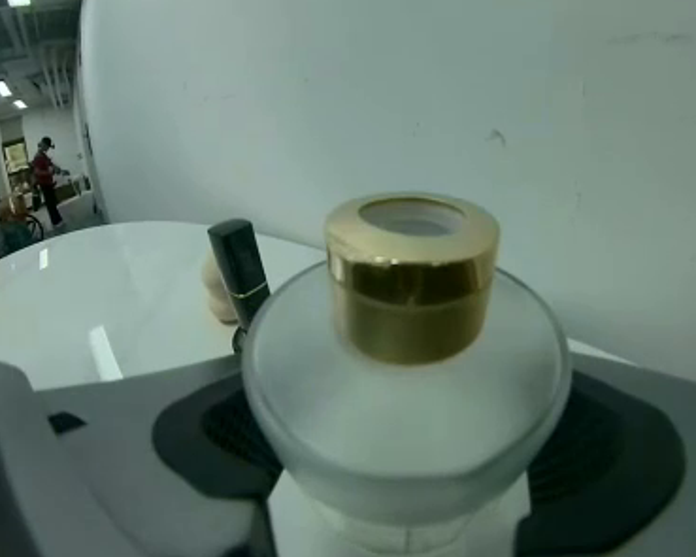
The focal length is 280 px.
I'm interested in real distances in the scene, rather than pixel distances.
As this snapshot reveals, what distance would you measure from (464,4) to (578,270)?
0.194m

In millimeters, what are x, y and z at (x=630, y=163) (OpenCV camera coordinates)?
(157, -55, 101)

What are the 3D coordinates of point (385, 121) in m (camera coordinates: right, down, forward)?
(0.026, -0.119, 0.193)

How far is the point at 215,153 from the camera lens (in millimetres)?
399

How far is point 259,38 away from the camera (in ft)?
0.765

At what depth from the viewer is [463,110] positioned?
0.493 ft

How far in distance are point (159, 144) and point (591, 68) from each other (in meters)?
0.767

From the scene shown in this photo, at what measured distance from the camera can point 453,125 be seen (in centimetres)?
16.1

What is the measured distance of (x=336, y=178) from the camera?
0.845ft

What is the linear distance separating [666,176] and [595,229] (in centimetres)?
5.5

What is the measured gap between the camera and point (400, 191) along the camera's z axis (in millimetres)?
217

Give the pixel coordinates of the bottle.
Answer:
[406, 355]

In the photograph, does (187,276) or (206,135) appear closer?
(187,276)

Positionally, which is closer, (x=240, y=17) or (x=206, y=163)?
(x=240, y=17)

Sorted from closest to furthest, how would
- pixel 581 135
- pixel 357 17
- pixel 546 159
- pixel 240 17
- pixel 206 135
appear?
pixel 581 135
pixel 546 159
pixel 357 17
pixel 240 17
pixel 206 135

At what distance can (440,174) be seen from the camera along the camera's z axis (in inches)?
7.37

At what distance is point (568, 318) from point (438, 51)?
0.216 metres

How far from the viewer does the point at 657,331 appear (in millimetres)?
134
